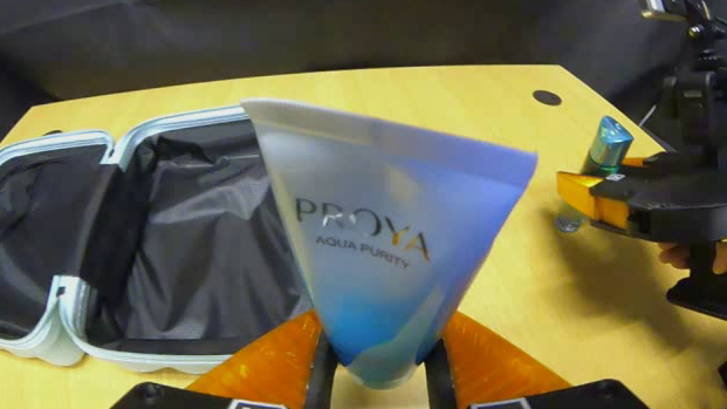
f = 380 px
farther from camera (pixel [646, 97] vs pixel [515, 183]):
pixel [646, 97]
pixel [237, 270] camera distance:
12.1 inches
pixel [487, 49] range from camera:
23.6 inches
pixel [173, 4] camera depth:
17.5 inches
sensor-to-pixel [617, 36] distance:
23.0 inches
